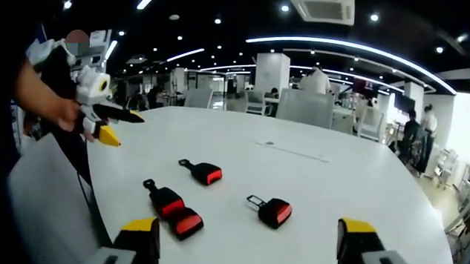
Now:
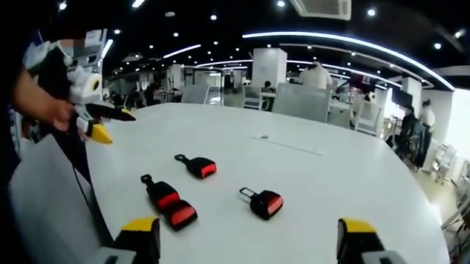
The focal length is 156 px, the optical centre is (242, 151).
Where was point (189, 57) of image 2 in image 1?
[193, 61]
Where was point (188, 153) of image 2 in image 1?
[192, 158]
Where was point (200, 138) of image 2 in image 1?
[205, 143]
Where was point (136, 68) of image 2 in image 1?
[140, 71]
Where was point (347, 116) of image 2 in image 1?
[350, 121]
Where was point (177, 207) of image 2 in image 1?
[181, 215]
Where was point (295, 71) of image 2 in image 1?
[297, 76]
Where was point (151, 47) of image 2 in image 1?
[154, 49]
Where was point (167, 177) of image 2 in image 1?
[171, 183]
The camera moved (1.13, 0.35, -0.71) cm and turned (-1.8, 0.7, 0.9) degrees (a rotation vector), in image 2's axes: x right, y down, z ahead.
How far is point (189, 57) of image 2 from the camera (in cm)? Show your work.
Match in image 1: (193, 61)
Lens distortion: too large to triangulate
Estimated depth ≈ 593.3 cm
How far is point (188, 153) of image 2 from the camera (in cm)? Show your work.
Match in image 1: (192, 158)
Lens distortion: small
Corrected for the turn = (192, 158) rotated by (1.8, -0.7, -0.9) degrees = (190, 154)
Disparity in x = 190 - 188 = 2 px, too small to triangulate
Estimated depth ≈ 48.4 cm
